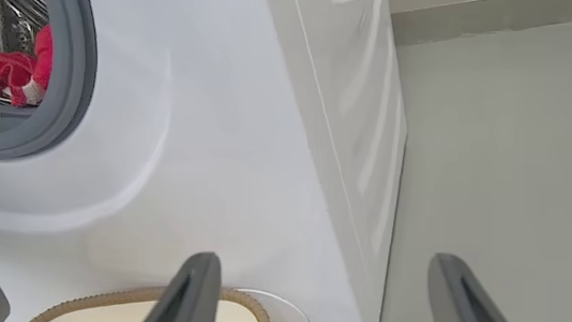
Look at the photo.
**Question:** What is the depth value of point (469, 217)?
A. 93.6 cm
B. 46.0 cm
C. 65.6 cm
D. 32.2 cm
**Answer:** C.

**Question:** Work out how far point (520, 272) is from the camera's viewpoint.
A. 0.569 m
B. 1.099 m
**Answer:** A.

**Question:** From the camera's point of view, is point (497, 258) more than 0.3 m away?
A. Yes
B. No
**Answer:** A.

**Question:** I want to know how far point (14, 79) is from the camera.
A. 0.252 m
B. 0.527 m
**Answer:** B.

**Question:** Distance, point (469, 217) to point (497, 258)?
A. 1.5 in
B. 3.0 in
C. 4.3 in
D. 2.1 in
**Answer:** B.

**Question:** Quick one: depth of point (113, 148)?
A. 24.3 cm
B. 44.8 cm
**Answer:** B.

